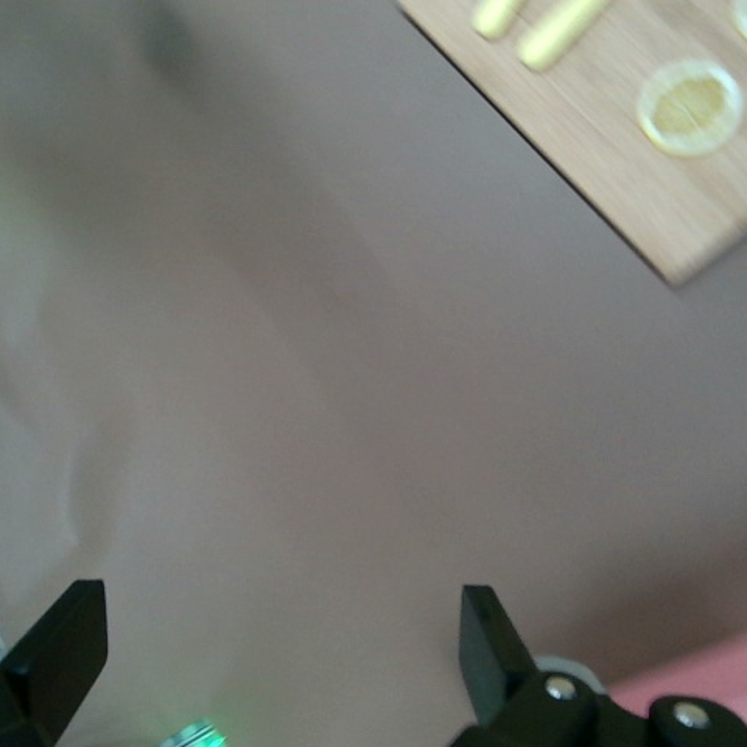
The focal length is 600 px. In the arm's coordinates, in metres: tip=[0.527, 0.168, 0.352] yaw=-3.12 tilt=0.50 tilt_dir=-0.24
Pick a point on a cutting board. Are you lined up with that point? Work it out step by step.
Cutting board: at (683, 210)
Going straight down, the gripper lands at: (520, 451)
Offset right in the image: about 0.116 m
Offset up in the image: about 0.173 m
Image right, in the arm's axes = (cos(yaw), sin(yaw)) = (cos(-3.12), sin(-3.12)) = (-1.000, -0.022)
Image up, in the arm's axes = (-sin(yaw), cos(yaw)) = (0.022, -1.000)
Move = offset right * image right + offset up * image up = 0.116 * (-1.000, -0.022) + 0.173 * (0.022, -1.000) = (-0.112, -0.176) m
New position = tip + move = (0.527, 0.168) + (-0.112, -0.176) = (0.415, -0.008) m
Distance to move = sqrt((-0.112)^2 + (-0.176)^2) = 0.209 m
Lined up (within 0.02 m)? 0.209 >= 0.02, so no
